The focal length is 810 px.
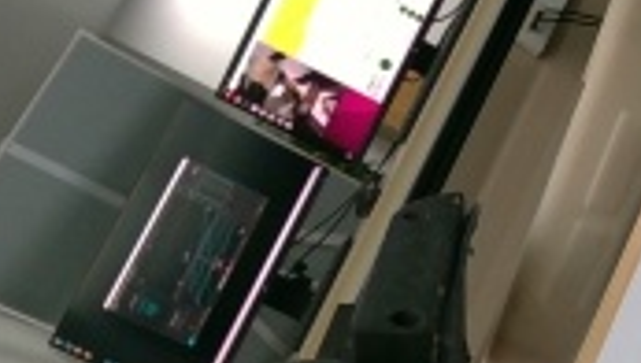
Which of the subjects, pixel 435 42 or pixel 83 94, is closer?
pixel 435 42

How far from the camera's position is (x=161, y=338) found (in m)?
1.838

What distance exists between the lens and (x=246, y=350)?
7.092 feet

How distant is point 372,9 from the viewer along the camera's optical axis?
1.845 meters

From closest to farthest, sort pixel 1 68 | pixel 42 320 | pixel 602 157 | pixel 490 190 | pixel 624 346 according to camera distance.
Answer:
pixel 602 157 < pixel 624 346 < pixel 490 190 < pixel 42 320 < pixel 1 68

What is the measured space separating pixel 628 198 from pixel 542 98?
1469 mm

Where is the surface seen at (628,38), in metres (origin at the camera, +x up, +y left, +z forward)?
(0.016, -0.033, 0.083)

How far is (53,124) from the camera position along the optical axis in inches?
85.49

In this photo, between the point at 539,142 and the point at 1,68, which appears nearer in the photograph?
the point at 539,142

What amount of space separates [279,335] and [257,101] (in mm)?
611

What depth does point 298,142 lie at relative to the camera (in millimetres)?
1879

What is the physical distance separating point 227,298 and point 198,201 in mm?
223

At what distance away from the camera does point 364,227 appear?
154.7cm

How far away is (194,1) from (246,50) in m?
2.601

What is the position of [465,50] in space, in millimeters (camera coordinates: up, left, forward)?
(238, -263, 1443)

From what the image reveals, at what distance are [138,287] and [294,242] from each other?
1.254ft

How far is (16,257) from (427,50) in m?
1.111

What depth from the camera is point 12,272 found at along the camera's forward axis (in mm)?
2117

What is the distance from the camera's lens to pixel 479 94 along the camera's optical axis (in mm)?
1173

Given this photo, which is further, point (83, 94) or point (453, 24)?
point (83, 94)

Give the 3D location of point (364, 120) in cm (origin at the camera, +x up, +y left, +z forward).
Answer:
(13.9, -10.8, 186.2)

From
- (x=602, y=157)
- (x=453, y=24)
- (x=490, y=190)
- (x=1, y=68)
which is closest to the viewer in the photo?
(x=602, y=157)

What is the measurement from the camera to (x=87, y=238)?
2.130 metres
